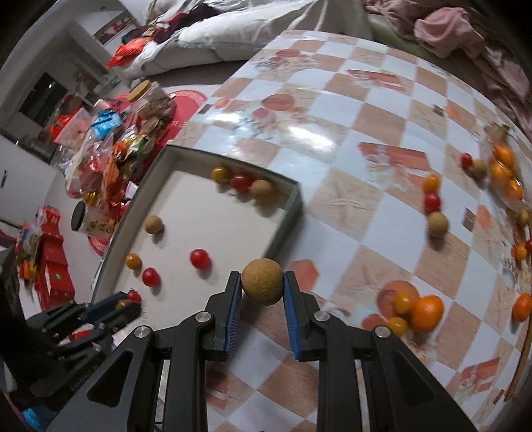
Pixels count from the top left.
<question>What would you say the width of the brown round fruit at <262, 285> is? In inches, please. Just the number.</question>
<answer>0.9</answer>
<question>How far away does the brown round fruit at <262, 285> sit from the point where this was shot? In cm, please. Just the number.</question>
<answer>10.8</answer>
